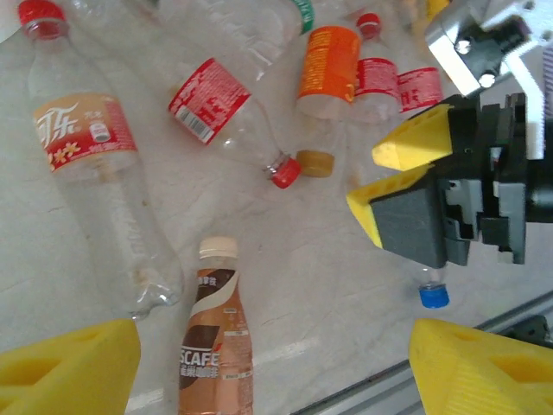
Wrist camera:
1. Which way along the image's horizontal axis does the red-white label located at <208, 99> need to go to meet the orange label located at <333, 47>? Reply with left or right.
Right
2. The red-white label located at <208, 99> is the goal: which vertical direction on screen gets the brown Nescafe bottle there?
Up
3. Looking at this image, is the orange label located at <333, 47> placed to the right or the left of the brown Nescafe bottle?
Right
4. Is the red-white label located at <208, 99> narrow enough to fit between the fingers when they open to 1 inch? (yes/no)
No
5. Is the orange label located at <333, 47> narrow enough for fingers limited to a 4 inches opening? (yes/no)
Yes
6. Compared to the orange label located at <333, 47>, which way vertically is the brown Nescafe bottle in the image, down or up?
Down
